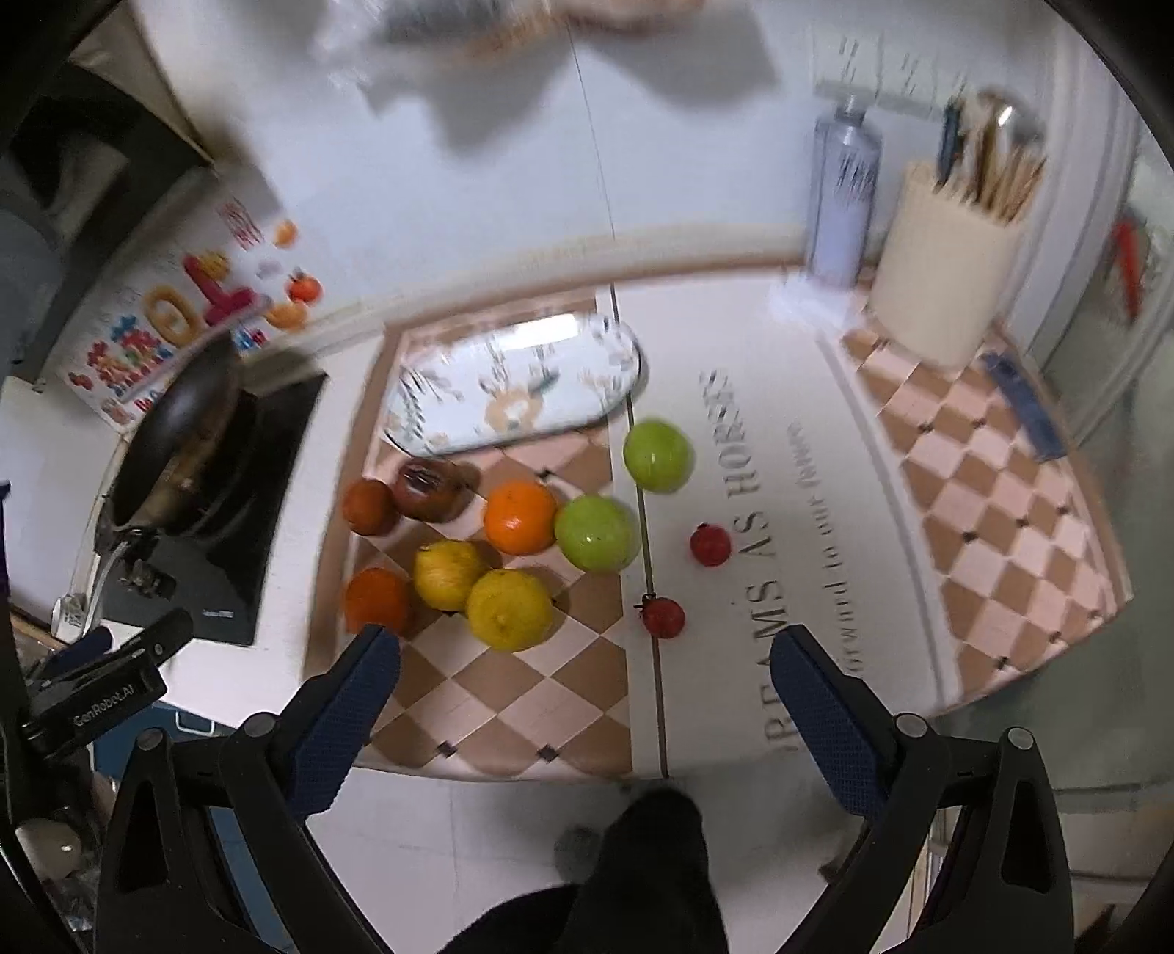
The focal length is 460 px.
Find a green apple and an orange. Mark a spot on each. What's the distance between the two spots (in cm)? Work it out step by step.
Green apple: at (658, 455), depth ~ 35.1 cm
Orange: at (519, 508), depth ~ 35.0 cm
Gap across the image ~ 11.5 cm
Depth gap = 35.1 - 35.0 = 0.1 cm
Distance = sqrt(gap across the image**2 + depth gap**2) = sqrt(11.5**2 + 0.1**2) = 11.5 cm
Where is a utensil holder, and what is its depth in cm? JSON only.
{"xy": [939, 306], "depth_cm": 32.7}
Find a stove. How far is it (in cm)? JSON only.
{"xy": [205, 568], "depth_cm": 44.8}
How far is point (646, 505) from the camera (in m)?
0.380
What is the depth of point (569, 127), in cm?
37.3
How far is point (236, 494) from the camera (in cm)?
46.1
